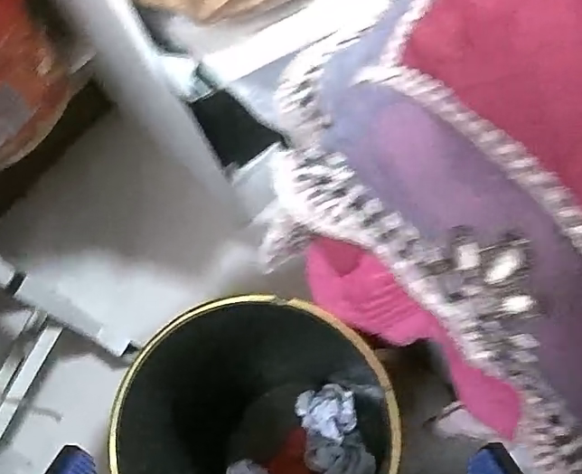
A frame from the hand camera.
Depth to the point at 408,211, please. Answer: That's 22.5 cm.
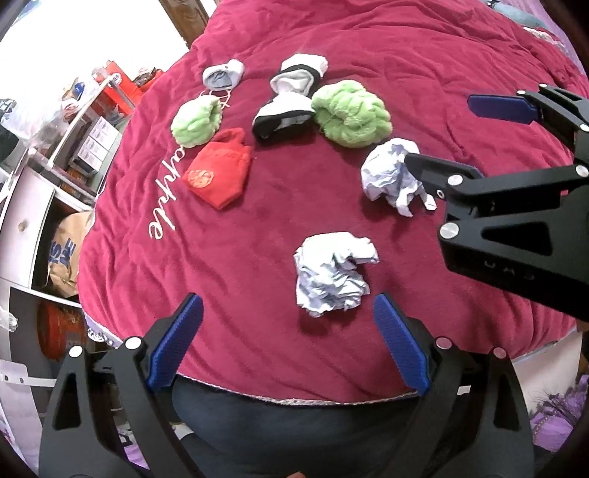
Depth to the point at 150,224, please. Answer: That's 25.7 cm.
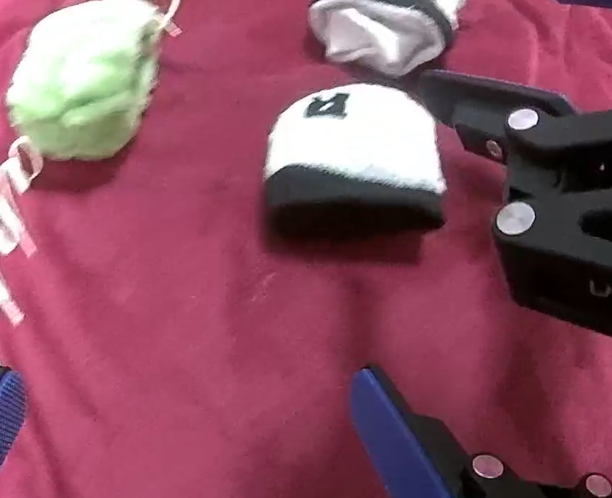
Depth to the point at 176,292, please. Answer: That's 18.2 cm.
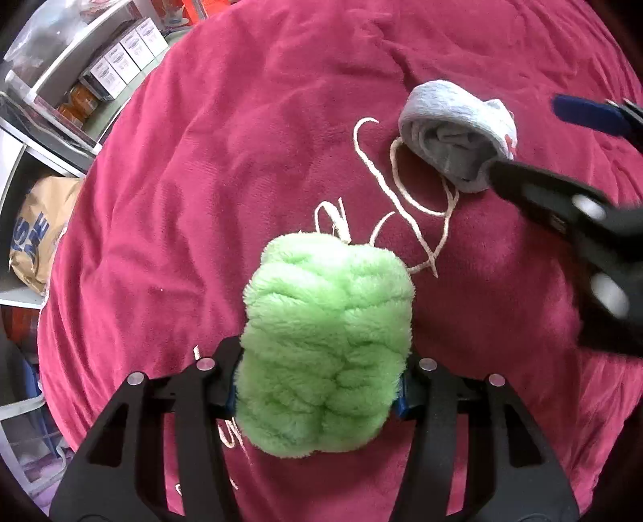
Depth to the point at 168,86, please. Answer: That's 13.0 cm.
